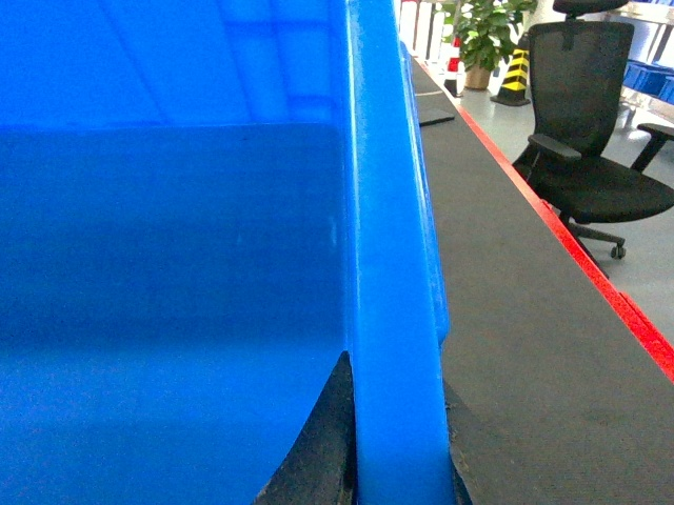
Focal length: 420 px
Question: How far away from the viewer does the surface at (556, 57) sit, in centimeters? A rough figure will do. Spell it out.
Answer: One hundred seventy-three centimetres

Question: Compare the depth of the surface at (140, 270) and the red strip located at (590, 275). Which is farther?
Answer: The red strip located at (590, 275)

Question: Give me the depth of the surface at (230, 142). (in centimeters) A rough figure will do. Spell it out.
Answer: Twenty-eight centimetres

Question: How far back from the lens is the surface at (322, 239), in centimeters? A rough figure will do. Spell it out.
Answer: Twenty-seven centimetres

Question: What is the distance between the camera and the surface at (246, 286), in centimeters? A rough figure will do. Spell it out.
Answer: Twenty-five centimetres

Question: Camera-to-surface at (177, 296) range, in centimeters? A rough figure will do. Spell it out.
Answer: Twenty-five centimetres

